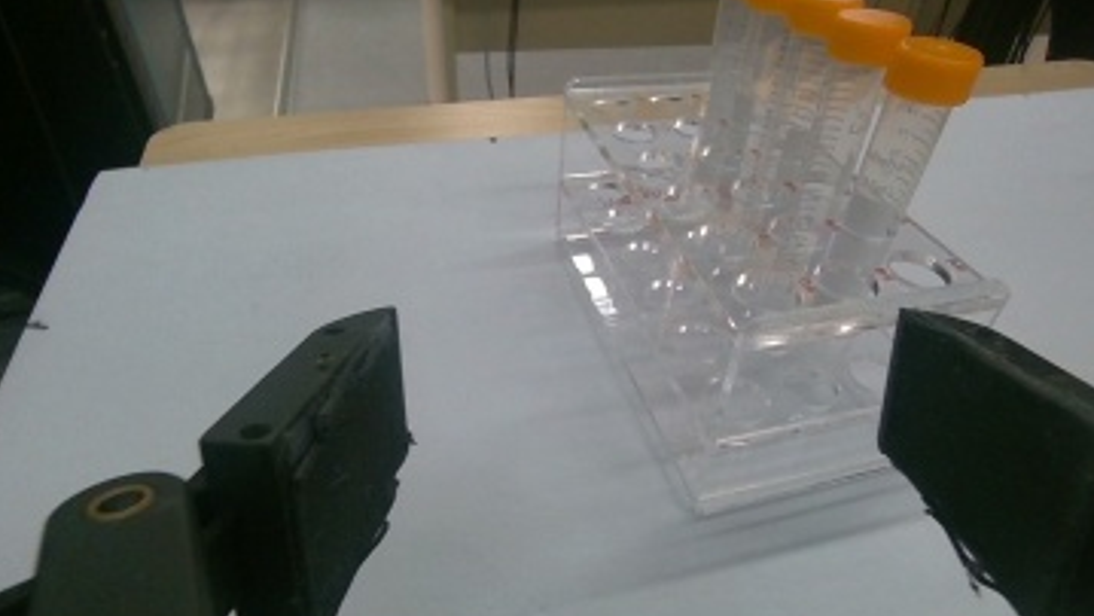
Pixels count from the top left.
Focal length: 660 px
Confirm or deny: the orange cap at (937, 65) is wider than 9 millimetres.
Yes
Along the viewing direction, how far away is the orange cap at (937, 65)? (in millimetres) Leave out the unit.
159
